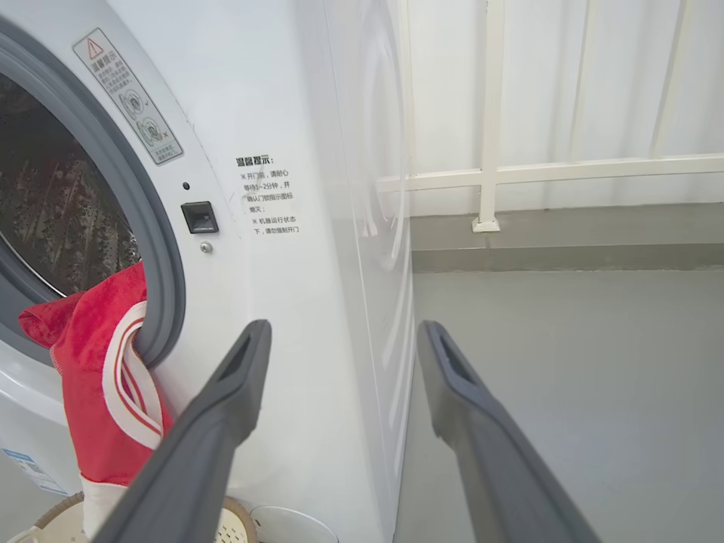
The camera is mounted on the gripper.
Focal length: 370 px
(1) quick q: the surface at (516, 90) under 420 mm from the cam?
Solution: No
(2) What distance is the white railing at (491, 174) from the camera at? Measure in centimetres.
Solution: About 97 cm.
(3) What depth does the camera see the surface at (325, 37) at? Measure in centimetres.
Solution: That's 19 cm.
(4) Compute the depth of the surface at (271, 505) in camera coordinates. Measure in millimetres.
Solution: About 382 mm from the camera.
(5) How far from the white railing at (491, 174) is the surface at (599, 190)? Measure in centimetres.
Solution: My estimate is 30 cm.
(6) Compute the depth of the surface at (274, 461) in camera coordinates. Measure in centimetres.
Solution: Maybe 34 cm.
